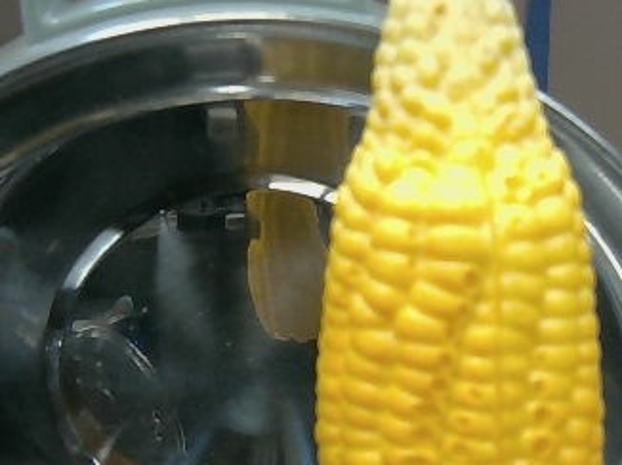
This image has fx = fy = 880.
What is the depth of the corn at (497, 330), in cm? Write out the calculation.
Real size ~ 4.1 cm
Endpoints: (321, 330), (600, 330)
Size in pixels = 600 - 321 = 279 px
Depth = focal length * real size / size in pixels = 880 * 4.1 / 279 = 12.9 cm
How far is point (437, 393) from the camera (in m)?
0.12
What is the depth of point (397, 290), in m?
0.12
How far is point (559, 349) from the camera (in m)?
0.12
